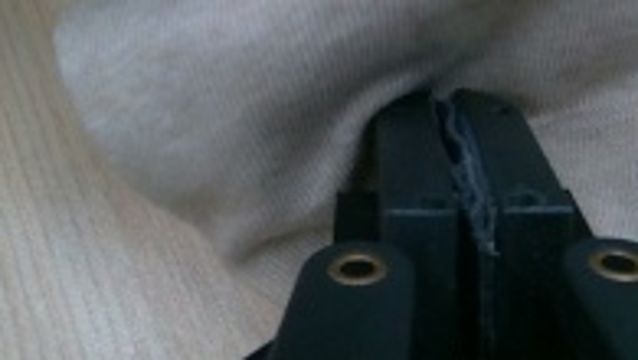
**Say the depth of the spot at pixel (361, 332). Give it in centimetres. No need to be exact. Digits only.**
6

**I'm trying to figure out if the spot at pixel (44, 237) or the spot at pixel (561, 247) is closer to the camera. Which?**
spot at pixel (561, 247)

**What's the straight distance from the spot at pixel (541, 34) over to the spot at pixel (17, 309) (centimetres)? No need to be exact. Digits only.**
9

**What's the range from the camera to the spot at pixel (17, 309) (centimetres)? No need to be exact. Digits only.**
12

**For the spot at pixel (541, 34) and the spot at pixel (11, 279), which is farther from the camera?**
spot at pixel (11, 279)

